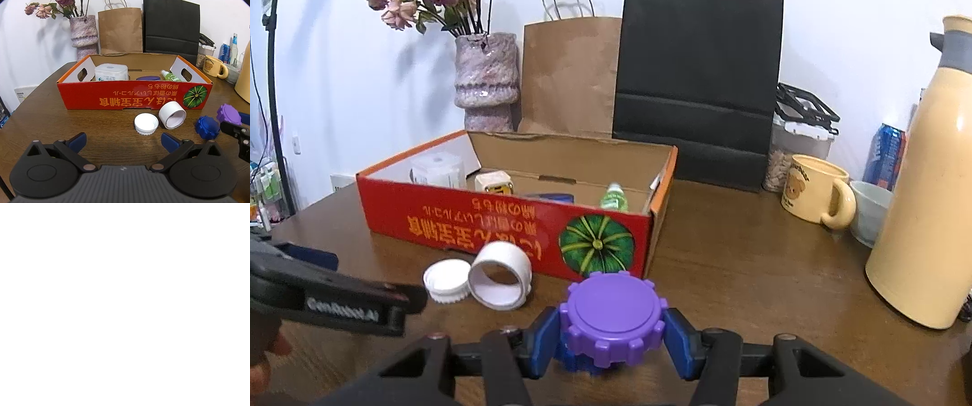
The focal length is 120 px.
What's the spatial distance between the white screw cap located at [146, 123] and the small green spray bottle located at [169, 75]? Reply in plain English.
They're about 19.5 cm apart.
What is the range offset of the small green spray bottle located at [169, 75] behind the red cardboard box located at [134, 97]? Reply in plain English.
The small green spray bottle located at [169, 75] sits 9.5 cm further back.
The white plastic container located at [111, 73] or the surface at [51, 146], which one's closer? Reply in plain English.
The closer one is the surface at [51, 146].
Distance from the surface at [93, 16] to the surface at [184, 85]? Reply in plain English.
The distance is about 49.5 cm.
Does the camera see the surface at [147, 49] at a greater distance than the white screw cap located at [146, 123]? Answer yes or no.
yes
